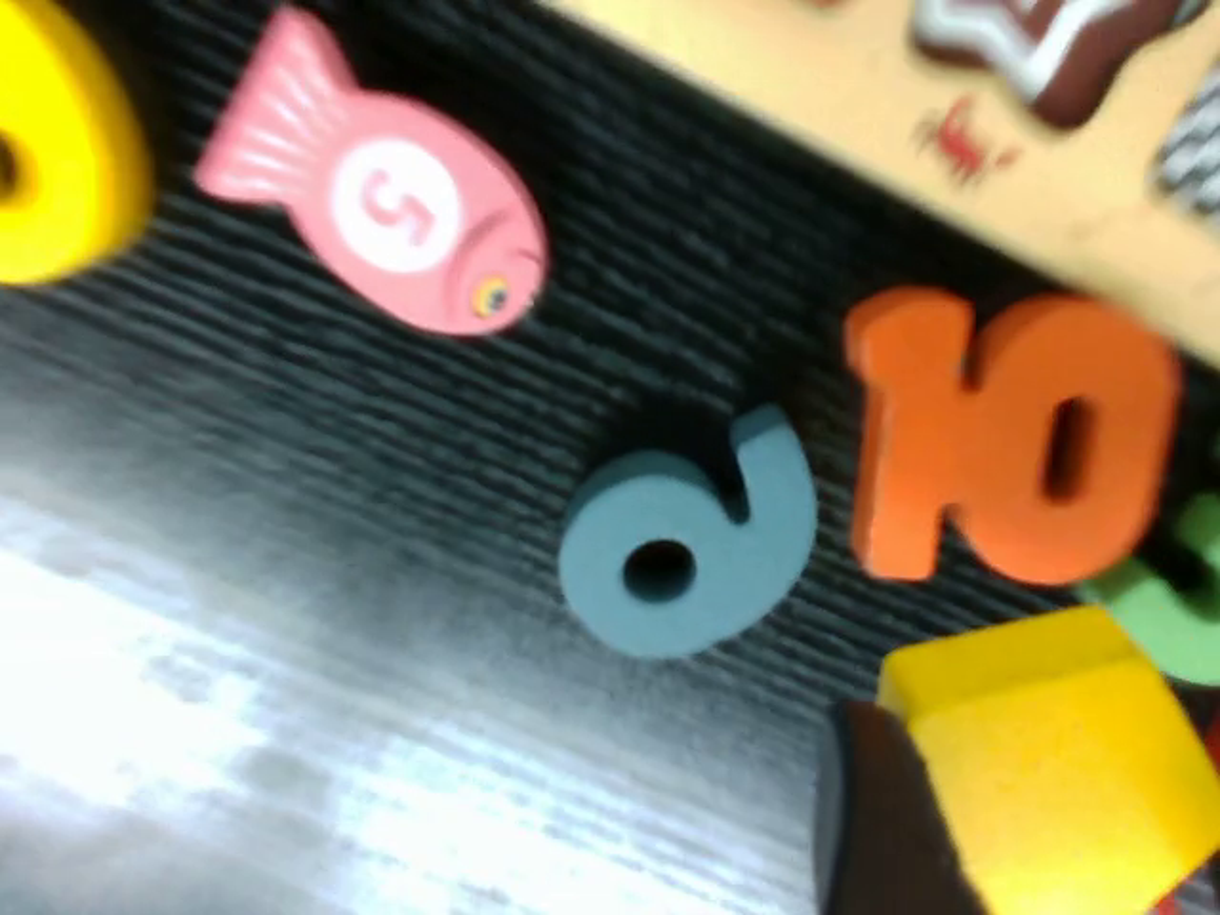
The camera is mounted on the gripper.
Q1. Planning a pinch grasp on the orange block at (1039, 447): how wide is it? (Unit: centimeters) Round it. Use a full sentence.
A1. A gripper closing on the orange block at (1039, 447) needs an opening of about 4 centimeters.

